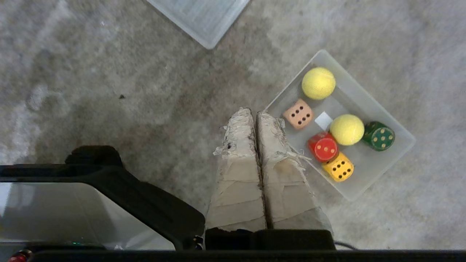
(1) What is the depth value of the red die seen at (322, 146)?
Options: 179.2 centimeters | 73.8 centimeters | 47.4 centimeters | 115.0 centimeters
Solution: 47.4 centimeters
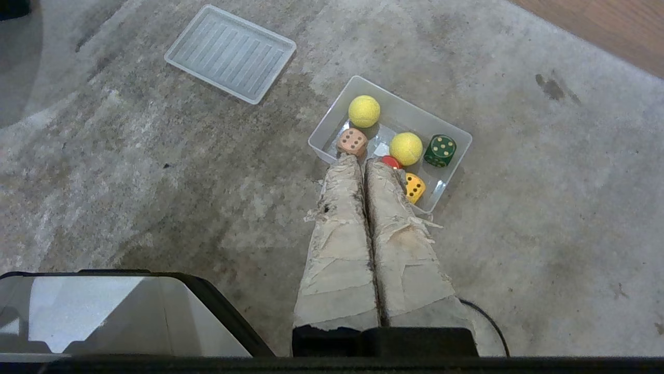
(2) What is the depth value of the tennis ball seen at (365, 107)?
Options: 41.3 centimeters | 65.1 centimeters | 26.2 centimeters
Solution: 65.1 centimeters
